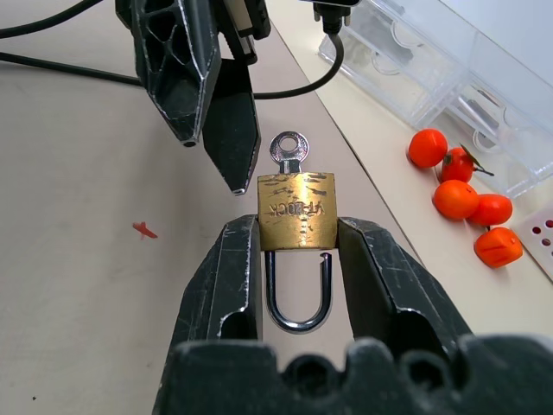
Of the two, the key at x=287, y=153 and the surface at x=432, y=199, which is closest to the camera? the key at x=287, y=153
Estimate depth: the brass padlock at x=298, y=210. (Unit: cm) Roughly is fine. 10 centimeters
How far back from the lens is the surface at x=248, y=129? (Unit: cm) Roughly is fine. 16 centimeters
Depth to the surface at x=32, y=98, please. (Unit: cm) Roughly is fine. 22 centimeters
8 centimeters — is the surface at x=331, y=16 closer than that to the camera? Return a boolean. false
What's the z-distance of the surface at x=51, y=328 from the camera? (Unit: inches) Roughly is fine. 6 inches
